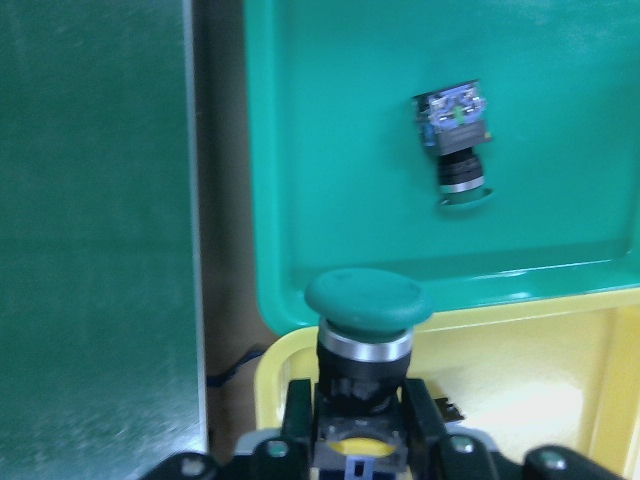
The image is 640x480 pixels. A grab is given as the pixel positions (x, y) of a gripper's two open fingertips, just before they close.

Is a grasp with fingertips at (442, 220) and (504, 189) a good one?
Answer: No

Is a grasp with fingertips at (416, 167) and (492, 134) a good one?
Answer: Yes

